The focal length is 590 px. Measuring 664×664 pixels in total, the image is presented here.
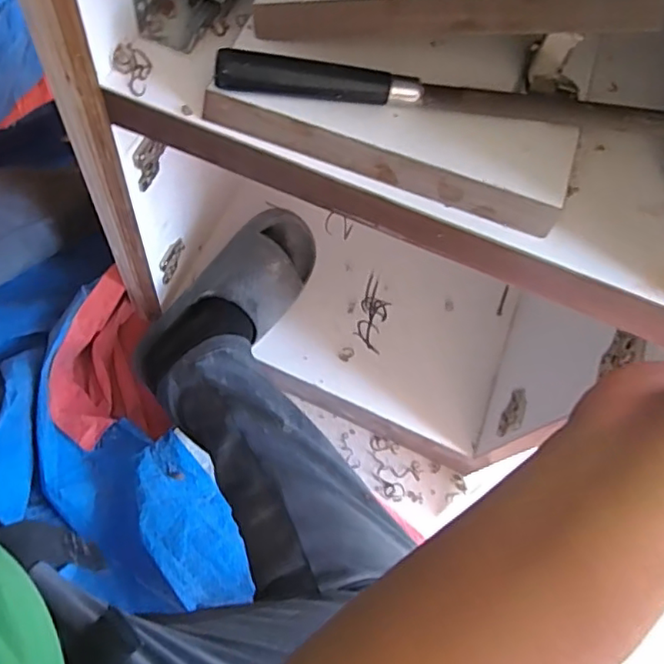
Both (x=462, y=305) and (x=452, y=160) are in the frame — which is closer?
(x=452, y=160)

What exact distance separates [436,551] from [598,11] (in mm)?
269

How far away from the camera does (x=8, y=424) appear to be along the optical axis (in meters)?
0.640

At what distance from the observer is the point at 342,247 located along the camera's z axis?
835 millimetres

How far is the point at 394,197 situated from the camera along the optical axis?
38.0cm

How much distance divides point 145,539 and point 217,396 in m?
0.202

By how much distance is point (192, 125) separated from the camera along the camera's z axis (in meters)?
0.383

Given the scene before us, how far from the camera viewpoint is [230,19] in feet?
1.344

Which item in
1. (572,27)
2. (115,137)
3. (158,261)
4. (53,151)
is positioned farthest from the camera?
(53,151)

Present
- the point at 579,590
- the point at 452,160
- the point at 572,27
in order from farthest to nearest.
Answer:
the point at 452,160, the point at 572,27, the point at 579,590

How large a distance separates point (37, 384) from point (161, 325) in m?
0.164

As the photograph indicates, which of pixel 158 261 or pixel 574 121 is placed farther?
pixel 158 261

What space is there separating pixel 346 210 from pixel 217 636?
0.314 m

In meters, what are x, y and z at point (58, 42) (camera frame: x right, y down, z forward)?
(-0.181, -0.192, 0.356)

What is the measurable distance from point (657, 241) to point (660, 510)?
0.251m

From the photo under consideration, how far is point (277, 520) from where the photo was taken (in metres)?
0.507

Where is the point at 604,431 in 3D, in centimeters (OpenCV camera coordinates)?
(9.1, 3.2, 22.1)

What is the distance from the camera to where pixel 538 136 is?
0.378 m

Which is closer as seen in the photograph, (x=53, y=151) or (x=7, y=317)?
(x=7, y=317)

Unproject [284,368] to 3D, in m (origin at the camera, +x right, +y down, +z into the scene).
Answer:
(-0.064, 0.045, 0.762)

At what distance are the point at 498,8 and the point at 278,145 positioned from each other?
0.478 ft

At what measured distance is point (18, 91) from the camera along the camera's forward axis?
0.941 metres

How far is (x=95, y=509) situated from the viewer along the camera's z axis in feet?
2.305
